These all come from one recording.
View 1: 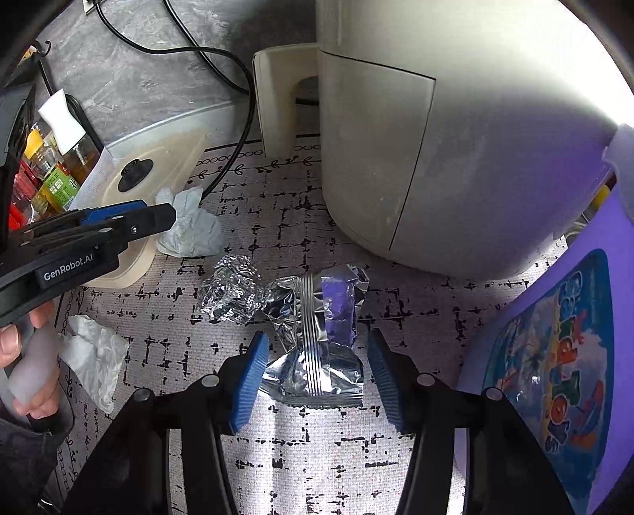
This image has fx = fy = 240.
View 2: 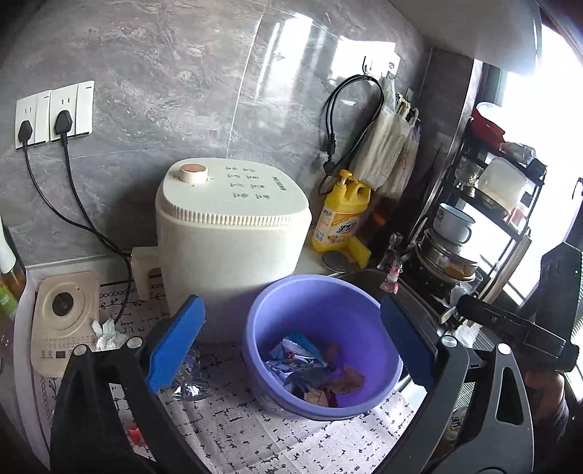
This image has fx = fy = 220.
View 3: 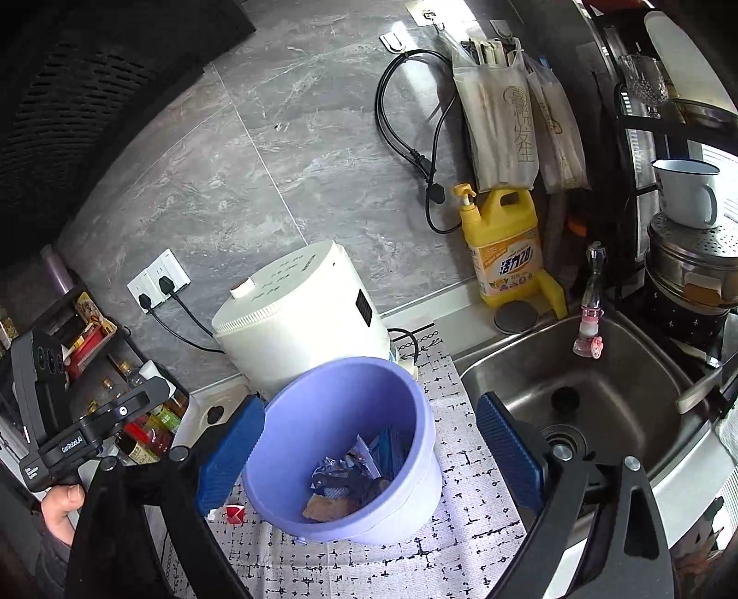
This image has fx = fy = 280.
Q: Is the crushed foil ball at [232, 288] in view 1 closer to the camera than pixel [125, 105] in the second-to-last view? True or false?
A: true
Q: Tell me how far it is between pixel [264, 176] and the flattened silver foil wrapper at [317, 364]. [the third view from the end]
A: roughly 0.193 m
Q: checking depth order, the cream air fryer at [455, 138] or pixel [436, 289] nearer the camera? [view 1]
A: the cream air fryer at [455, 138]
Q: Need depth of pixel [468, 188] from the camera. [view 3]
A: roughly 0.396 m
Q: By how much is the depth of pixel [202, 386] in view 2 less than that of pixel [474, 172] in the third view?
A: 0.187 m
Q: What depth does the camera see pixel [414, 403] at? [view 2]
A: roughly 0.296 m
